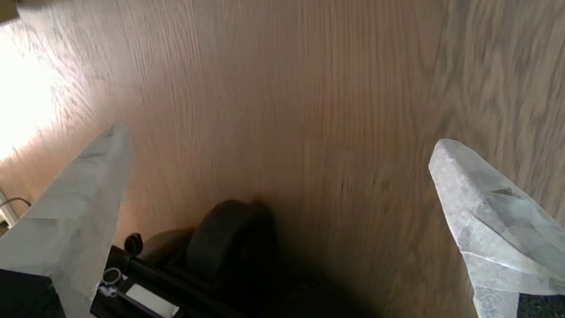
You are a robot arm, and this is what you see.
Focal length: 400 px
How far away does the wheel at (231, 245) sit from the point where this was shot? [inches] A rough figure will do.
approx. 21 inches

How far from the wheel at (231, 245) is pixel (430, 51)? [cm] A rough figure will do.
approx. 33 centimeters

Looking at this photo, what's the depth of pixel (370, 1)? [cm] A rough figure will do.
approx. 34 centimeters

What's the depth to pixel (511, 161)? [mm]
approx. 356 millimeters

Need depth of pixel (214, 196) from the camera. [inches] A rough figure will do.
approx. 24 inches

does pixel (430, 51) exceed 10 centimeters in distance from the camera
yes

